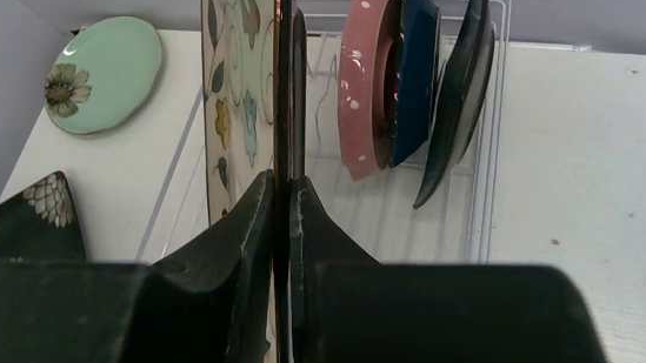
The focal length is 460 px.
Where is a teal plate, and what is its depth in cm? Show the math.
Position in the image: (104, 74)
Endpoints: (55, 124), (152, 27)
Size in pixels = sqrt((152 - 55)^2 + (124 - 27)^2) = 137 px
Physical size: about 19.9 cm
Distance from the camera = focal length * physical size / size in pixels = 460 * 19.9 / 137 = 66.8 cm
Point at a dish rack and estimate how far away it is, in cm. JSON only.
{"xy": [372, 208], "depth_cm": 50.1}
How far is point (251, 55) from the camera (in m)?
0.164
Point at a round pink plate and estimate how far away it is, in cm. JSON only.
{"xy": [370, 49], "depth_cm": 36.4}
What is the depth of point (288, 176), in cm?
13.5
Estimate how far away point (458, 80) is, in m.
0.334
